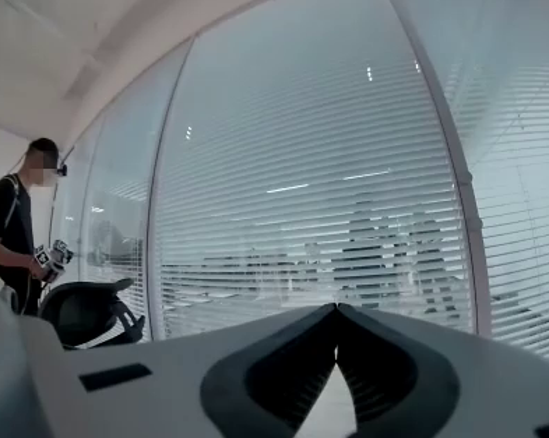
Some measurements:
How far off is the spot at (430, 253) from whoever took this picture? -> 14.4 inches
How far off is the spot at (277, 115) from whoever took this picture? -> 24.4 inches
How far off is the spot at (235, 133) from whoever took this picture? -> 27.5 inches
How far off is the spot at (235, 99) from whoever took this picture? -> 28.8 inches
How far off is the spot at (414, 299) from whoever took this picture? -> 14.8 inches
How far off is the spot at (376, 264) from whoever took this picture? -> 16.8 inches
